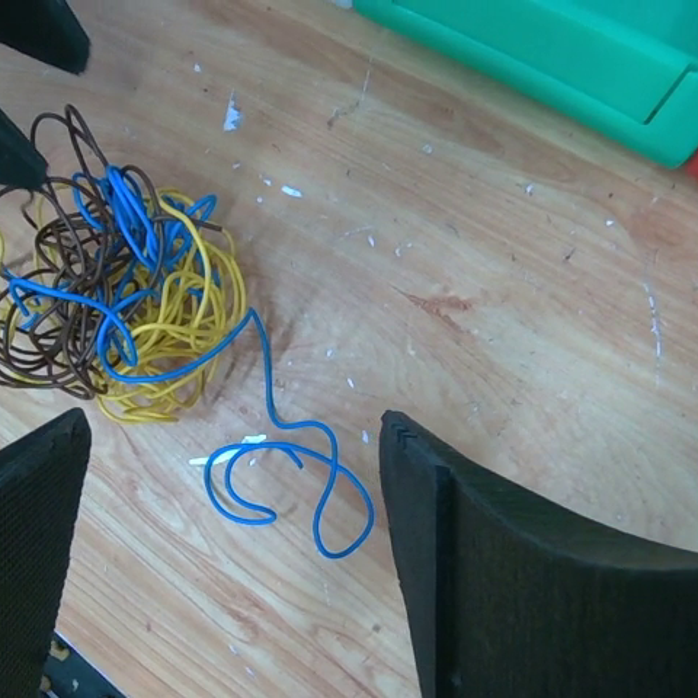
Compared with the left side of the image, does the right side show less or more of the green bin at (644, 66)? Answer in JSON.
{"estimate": "more"}
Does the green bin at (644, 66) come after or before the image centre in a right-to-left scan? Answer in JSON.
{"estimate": "before"}
